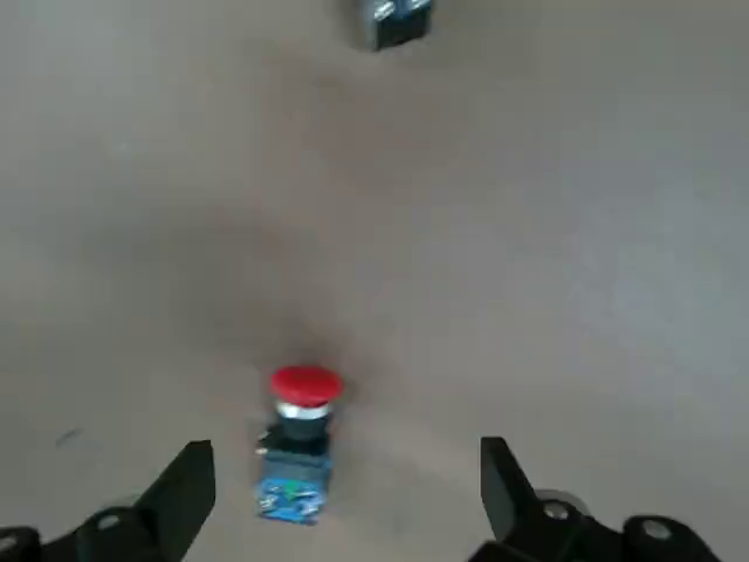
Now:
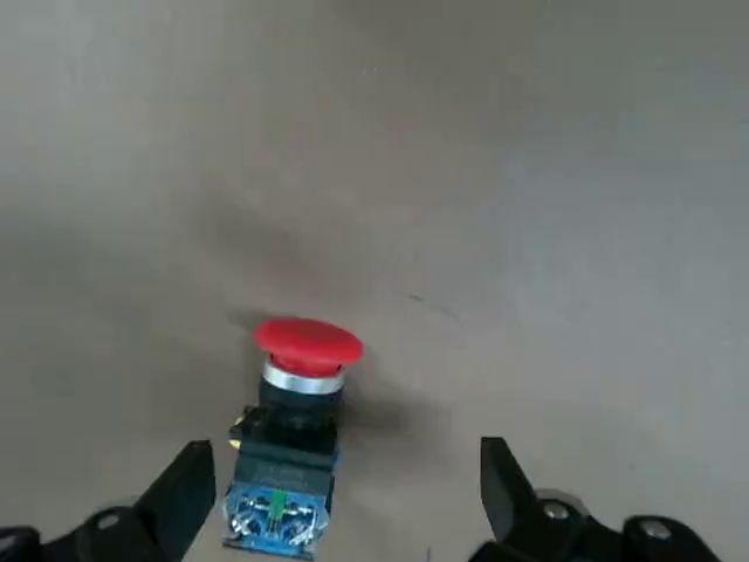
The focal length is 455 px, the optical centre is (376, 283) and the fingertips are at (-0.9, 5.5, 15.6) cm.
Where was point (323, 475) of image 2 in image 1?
[320, 470]
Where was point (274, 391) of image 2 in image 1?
[283, 417]
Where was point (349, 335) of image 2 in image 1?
[332, 375]
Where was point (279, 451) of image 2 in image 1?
[289, 456]
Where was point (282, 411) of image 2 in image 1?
[290, 430]
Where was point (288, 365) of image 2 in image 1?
[291, 401]
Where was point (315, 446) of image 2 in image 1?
[313, 451]
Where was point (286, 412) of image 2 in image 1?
[292, 430]
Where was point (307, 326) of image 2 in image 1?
[303, 373]
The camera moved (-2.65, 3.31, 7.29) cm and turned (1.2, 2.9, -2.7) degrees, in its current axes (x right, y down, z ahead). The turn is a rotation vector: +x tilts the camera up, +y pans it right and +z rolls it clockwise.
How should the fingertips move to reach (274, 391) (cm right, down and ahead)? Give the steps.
In image 1: (283, 417)
Lens distortion: small
Corrected for the turn = (283, 417) rotated by (-1.2, -2.9, 2.7) degrees = (251, 424)
Parallax in y = 424 - 391 = 33 px
Pixels from centre = 424 - 283 = 141 px
Depth = (focal length * move down - pixels from centre * move ahead) / parallax = (455 * 3.31 - 141 * 7.29) / 33 = (1506.05 - 1027.89) / 33 = 478.16 / 33 = 14.5 cm
Right of the camera = (x - centre x) * depth / focal length = (274 - 376) * 14.5 / 455 = -3.3 cm
Down from the camera = (y - centre y) * depth / focal length = (391 - 283) * 14.5 / 455 = 3.4 cm
From the fingertips = (right, down, depth) - fingertips = (-3.3, 3.4, 14.5) - (-0.9, 5.5, 15.6) = (-2.4, -2.1, -1.1) cm
Is that point where the fingertips would close? no
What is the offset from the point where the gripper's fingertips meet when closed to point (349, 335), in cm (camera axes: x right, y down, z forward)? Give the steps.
In image 1: (332, 375)
Lens distortion: small
Corrected for the turn = (332, 375) rotated by (-1.2, -2.9, 2.7) degrees = (304, 383)
Parallax in y = 383 - 335 = 48 px
Pixels from centre = 383 - 283 = 100 px
Depth = (focal length * move down - pixels from centre * move ahead) / parallax = (455 * 3.31 - 100 * 7.29) / 48 = (1506.05 - 729) / 48 = 777.05 / 48 = 16.2 cm
Right of the camera = (x - centre x) * depth / focal length = (349 - 376) * 16.2 / 455 = -1.0 cm
Down from the camera = (y - centre y) * depth / focal length = (335 - 283) * 16.2 / 455 = 1.9 cm
From the fingertips = (right, down, depth) - fingertips = (-1.0, 1.9, 16.2) - (-0.9, 5.5, 15.6) = (-0.1, -3.6, 0.6) cm
Is that point where the fingertips would close? no
